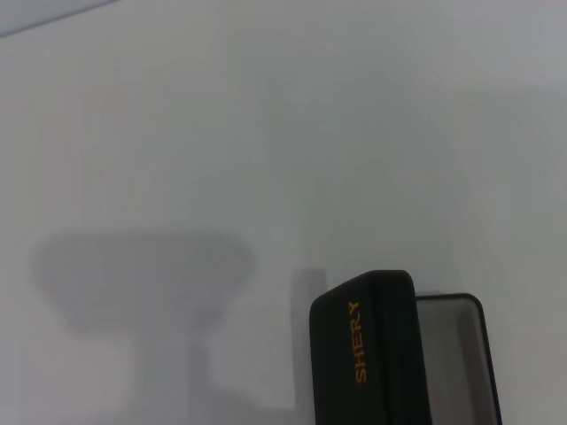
The real-world distance between the surface at (181, 220) and the surface at (308, 112) is approximately 4 inches.
By my estimate, the surface at (346, 90) is 13 inches from the camera.
In this image, the depth of the surface at (446, 112) is roughly 12 inches.
Between the surface at (501, 132) and the surface at (516, 227), the distance is 2 inches.
The range from the camera to the surface at (501, 132) is 12 inches.
As the crow flies, the surface at (446, 112) to the surface at (556, 229) is 3 inches.
The distance between the lens and the surface at (308, 112) is 12 inches.
